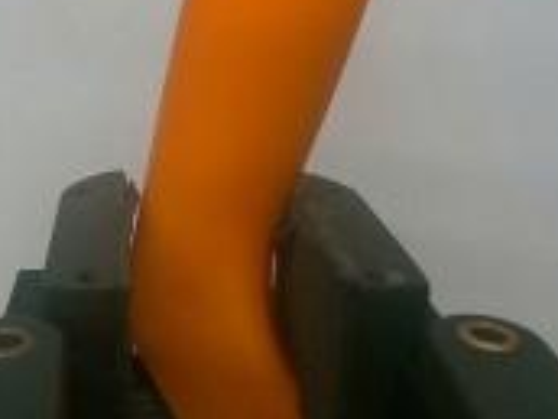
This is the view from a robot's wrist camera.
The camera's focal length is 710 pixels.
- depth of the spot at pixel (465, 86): 21.4 cm
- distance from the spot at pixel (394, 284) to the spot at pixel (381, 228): 1.4 cm
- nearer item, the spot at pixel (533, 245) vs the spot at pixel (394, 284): the spot at pixel (394, 284)
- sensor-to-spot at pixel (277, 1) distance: 8.2 cm
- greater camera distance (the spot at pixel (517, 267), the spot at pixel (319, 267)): the spot at pixel (517, 267)
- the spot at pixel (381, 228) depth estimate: 9.0 cm
